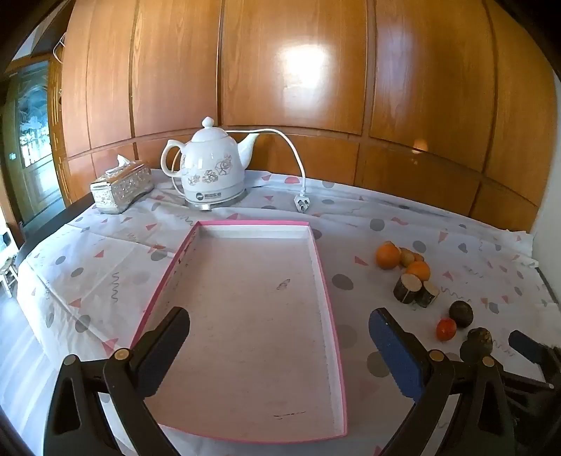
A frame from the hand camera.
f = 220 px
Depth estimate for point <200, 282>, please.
Its depth is about 0.265 m.
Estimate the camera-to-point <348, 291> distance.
It's roughly 0.261 m from the lens.
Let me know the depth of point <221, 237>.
0.350 m.
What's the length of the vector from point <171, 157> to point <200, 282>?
Somewhere around 0.528 m.
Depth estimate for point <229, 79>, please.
I'd estimate 0.436 m.
